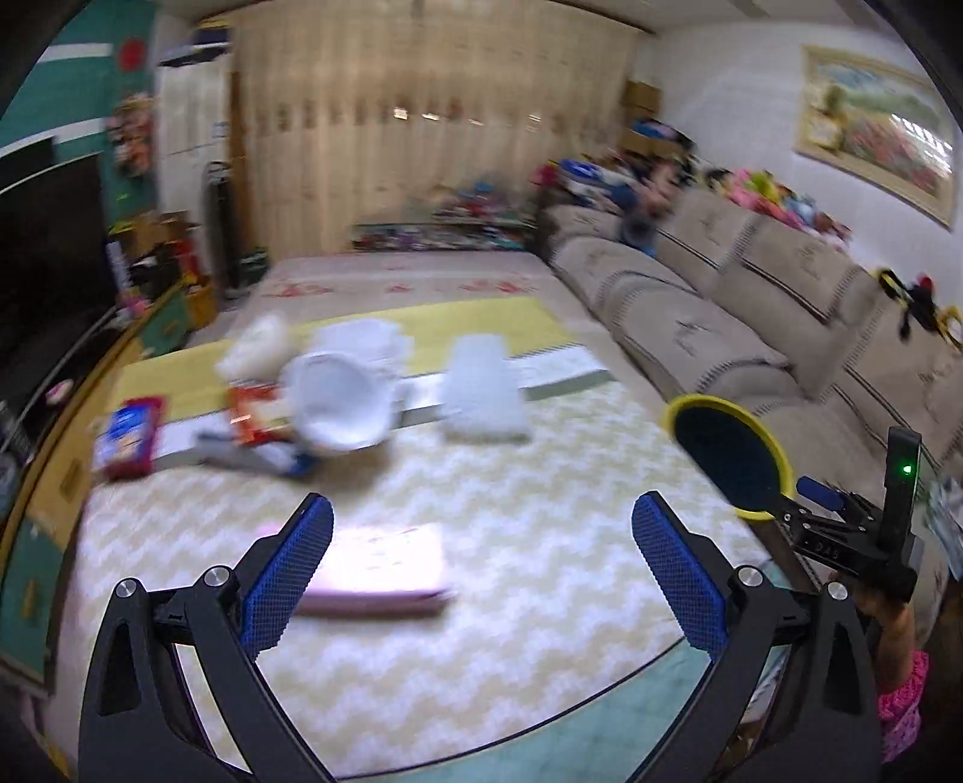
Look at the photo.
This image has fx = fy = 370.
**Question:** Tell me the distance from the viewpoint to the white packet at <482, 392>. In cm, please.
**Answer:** I'd say 35.7 centimetres.

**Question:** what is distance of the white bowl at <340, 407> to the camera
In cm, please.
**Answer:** Its depth is about 29.4 centimetres.

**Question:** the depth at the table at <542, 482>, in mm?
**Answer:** Roughly 306 millimetres from the viewpoint.

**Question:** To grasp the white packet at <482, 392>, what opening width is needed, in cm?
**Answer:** roughly 7.8 centimetres

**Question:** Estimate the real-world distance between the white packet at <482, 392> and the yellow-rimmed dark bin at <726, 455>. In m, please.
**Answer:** Estimated: 0.448 metres.

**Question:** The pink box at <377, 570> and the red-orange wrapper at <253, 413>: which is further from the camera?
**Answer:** It would be the red-orange wrapper.

